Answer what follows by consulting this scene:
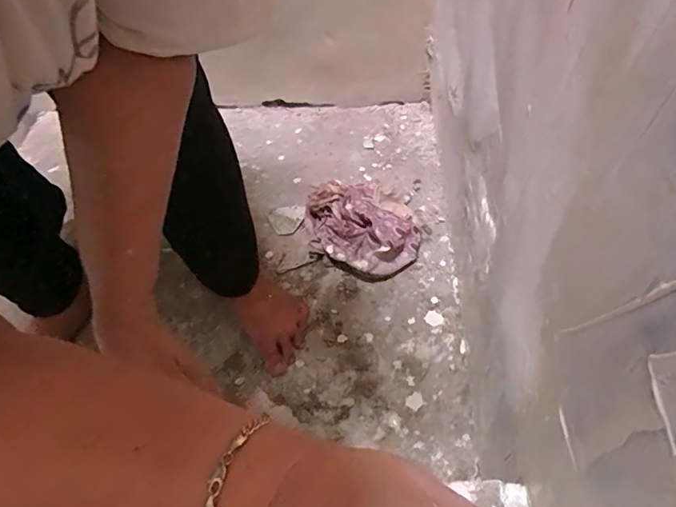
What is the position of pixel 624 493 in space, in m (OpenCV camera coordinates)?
(0.125, 0.104, 0.193)

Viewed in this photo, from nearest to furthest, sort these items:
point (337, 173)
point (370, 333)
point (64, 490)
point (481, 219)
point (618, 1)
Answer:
point (618, 1) → point (64, 490) → point (481, 219) → point (370, 333) → point (337, 173)

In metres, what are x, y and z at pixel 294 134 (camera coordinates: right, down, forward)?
(-0.087, -0.239, 0.929)

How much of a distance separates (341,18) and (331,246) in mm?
400

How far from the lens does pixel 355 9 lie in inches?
30.66

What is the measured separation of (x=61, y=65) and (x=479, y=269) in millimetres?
386

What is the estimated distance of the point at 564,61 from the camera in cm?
26.3

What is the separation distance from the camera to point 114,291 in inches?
14.64

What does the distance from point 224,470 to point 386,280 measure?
1.901 feet

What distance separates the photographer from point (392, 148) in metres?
0.884

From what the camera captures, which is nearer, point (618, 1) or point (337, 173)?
point (618, 1)

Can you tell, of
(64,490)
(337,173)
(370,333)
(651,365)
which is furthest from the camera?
(337,173)

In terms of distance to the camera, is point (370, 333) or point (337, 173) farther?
point (337, 173)

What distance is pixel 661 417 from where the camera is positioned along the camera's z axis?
16.3 cm

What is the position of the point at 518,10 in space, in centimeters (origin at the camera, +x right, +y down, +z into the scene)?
(14.6, -19.7, 36.4)

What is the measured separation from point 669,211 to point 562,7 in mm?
172

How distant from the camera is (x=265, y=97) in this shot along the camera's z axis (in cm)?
96.7

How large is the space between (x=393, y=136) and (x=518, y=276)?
1.963 feet

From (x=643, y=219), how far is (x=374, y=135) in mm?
762

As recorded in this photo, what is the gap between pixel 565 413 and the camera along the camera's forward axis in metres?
0.259

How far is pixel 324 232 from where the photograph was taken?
75.5 centimetres

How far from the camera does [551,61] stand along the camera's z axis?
0.288m
